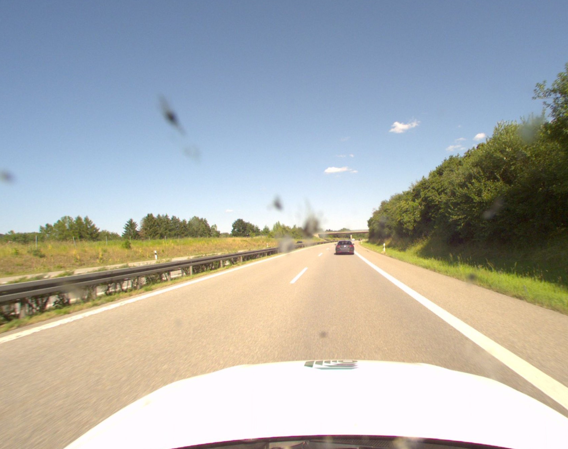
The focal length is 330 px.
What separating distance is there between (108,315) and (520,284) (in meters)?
10.3

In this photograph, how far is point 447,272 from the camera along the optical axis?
12.9 m

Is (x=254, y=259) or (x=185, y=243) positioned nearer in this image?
(x=254, y=259)

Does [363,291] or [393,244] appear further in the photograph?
[393,244]

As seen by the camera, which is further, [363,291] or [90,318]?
[363,291]

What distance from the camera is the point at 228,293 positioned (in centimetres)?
932

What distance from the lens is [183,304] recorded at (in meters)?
7.86

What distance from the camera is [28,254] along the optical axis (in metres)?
29.6

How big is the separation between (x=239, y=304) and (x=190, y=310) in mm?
1084

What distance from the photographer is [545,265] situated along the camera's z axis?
11813 millimetres

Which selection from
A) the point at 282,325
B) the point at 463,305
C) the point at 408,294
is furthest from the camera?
the point at 408,294

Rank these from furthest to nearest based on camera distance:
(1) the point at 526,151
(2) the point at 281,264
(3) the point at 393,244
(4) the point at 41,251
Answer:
1. (3) the point at 393,244
2. (4) the point at 41,251
3. (2) the point at 281,264
4. (1) the point at 526,151

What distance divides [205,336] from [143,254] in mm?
39675

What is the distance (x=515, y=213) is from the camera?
14136 millimetres

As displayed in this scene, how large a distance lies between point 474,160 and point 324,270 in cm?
1025

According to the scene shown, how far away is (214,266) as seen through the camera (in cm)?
1918

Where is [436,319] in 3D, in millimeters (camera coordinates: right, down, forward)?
(2844, 1738, 5660)

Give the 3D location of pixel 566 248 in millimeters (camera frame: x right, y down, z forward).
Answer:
(11639, 959, 11970)

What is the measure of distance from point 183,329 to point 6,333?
9.46 ft

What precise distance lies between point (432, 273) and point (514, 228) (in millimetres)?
5633

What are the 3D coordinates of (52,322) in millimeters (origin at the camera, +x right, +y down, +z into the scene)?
(-4246, 1825, 6665)

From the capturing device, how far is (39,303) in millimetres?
8317

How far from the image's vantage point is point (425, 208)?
107ft
